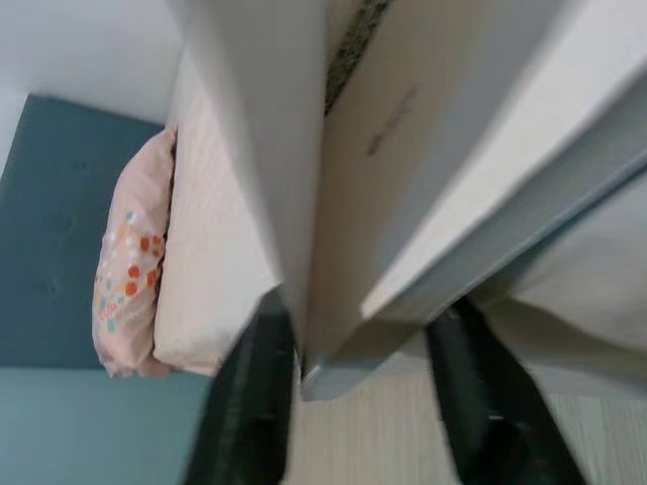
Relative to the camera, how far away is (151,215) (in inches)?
40.70

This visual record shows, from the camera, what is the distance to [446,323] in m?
0.082

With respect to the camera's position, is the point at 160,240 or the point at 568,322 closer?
the point at 568,322

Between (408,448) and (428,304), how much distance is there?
2.295ft

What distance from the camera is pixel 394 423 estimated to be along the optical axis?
0.727m

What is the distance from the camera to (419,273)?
0.239ft

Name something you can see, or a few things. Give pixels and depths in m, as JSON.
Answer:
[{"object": "pillow", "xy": [125, 274], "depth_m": 0.981}]

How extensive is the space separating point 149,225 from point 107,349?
1.021 feet

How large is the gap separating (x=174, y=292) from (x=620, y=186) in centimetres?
84.0

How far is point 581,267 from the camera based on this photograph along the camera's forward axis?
82mm

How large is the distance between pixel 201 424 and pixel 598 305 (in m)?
0.084

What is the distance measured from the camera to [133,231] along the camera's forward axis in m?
1.012

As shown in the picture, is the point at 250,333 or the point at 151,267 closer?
the point at 250,333

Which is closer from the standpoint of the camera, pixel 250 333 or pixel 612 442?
pixel 250 333

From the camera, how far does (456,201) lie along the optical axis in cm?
7.0

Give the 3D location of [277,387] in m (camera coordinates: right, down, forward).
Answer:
(-0.009, 0.027, 0.073)

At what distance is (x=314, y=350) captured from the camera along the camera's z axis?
91 mm

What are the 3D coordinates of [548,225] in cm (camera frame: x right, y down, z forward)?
(3.7, -0.2, 6.8)
